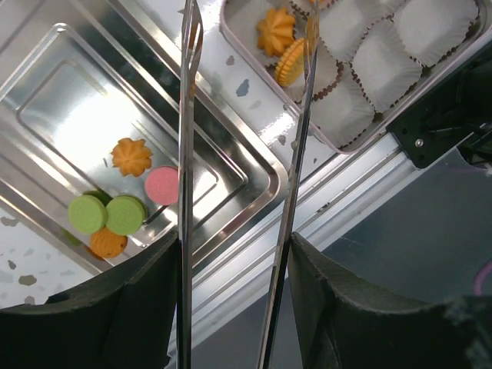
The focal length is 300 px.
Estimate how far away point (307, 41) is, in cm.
26.7
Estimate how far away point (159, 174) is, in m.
0.331
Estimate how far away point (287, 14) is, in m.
0.273
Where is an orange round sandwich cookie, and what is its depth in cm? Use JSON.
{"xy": [289, 68], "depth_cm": 26.8}
